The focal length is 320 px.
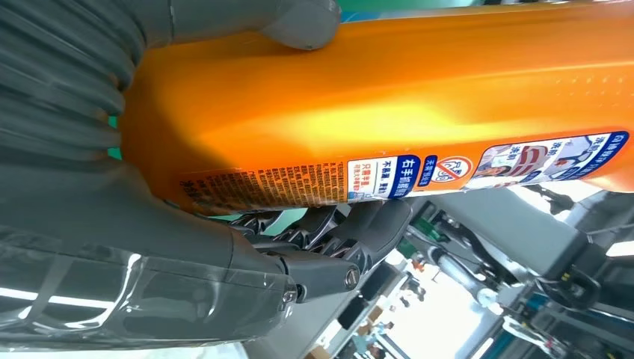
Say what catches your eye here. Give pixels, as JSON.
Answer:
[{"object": "bottle", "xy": [389, 105]}]

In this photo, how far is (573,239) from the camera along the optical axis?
0.995 m
